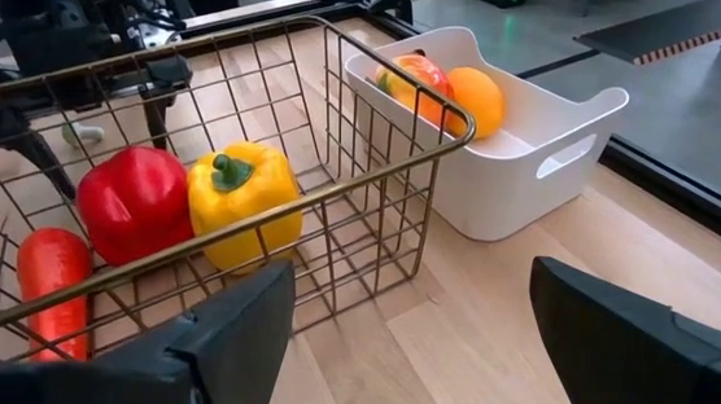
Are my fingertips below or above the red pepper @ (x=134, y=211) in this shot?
below
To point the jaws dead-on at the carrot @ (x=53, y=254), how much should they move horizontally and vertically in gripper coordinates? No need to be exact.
220 millimeters to the left; 67 millimeters down
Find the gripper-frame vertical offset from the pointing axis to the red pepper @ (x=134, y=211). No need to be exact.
40 millimeters down
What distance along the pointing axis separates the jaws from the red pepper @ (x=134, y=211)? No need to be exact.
160 millimeters
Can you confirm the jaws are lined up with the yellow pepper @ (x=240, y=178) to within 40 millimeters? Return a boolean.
false
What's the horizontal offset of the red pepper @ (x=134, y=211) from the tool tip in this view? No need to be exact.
166 millimeters to the left
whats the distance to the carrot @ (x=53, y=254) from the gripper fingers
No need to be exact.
275 millimeters
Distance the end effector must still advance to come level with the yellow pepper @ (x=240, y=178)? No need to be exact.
158 millimeters
